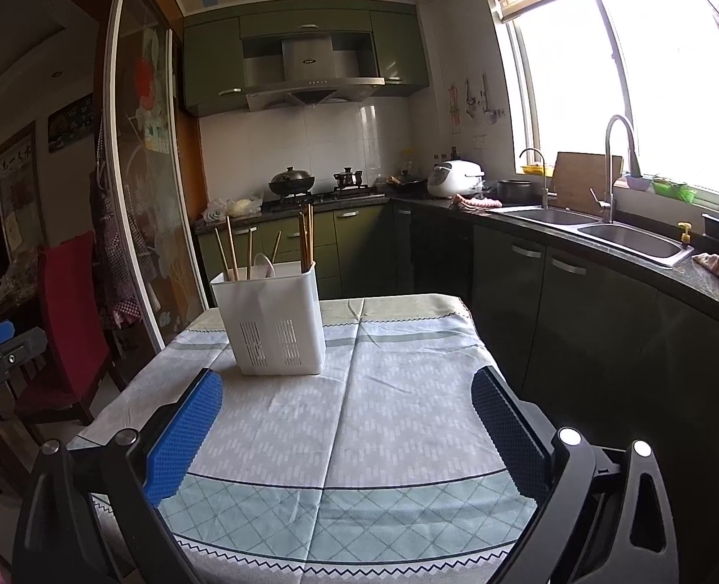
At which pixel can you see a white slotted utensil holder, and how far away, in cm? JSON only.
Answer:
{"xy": [273, 321], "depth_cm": 40.5}

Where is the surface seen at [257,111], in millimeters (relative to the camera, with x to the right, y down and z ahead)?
(-772, -1402, 2005)

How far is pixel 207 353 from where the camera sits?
51.6 cm

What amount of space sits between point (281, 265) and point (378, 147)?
2251 mm

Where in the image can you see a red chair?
(71, 318)

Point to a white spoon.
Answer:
(265,262)

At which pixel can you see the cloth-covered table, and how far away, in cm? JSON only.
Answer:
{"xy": [346, 408], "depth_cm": 37.0}

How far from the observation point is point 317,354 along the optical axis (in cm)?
43.0

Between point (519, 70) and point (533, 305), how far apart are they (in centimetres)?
142.7

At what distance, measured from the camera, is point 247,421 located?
35.5cm

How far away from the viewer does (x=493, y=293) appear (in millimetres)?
1137

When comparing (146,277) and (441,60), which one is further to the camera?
(441,60)

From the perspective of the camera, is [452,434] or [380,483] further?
[452,434]

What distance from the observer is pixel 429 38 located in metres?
1.697

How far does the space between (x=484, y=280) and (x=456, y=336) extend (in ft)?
2.528

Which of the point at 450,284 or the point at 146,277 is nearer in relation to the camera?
the point at 146,277

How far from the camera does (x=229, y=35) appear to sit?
140.6 centimetres

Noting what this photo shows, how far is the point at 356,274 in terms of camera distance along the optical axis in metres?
2.093

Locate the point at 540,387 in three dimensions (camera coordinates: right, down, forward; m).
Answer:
(0.646, 0.340, 0.924)

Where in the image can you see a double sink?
(631, 243)

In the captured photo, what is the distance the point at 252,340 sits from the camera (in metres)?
0.420

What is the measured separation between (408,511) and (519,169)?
5.779 feet
